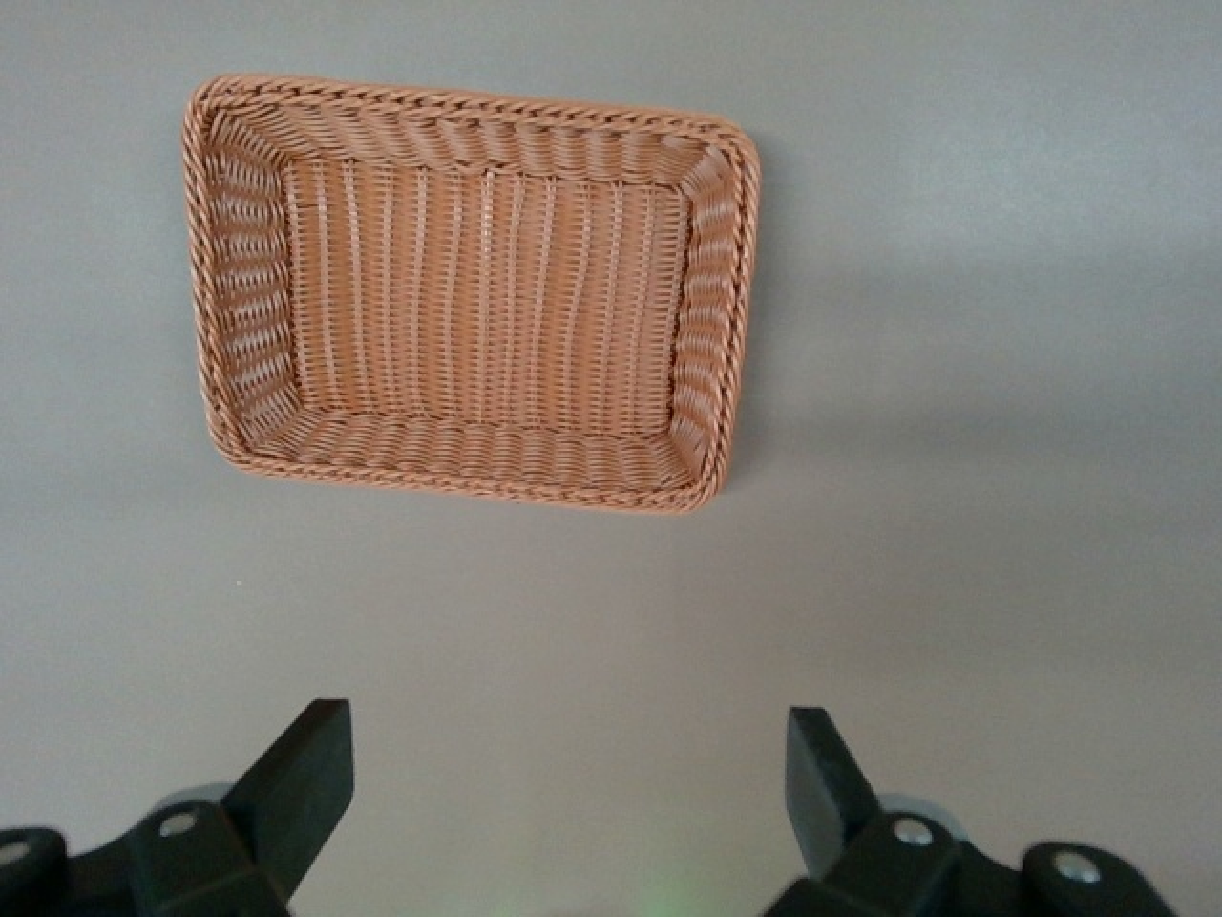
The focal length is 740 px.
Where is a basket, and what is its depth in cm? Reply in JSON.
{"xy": [464, 291], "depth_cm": 51.4}
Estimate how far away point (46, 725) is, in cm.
62.9
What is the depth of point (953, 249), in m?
0.499
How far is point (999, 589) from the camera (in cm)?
56.9
